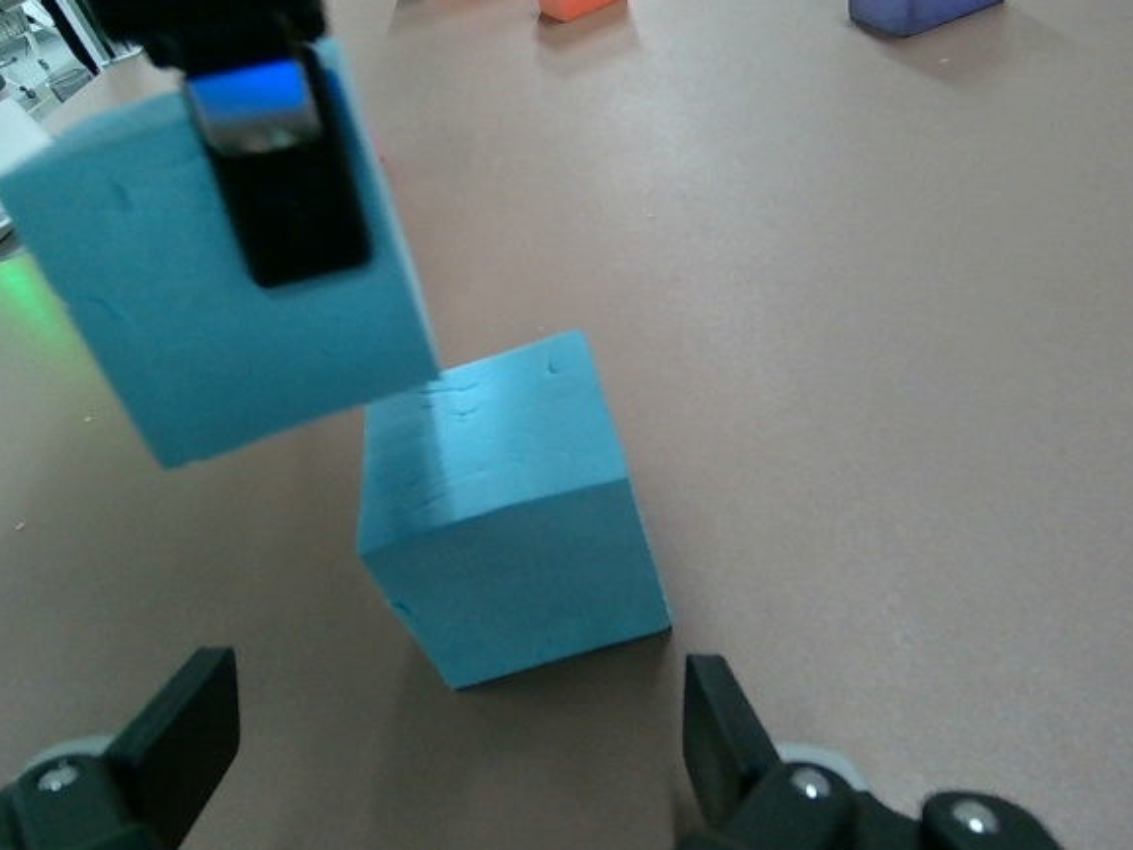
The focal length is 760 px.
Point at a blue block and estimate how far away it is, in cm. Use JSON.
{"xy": [502, 536], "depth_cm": 17.0}
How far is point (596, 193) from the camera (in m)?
0.390
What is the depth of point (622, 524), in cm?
17.1
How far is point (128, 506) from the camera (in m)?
0.307
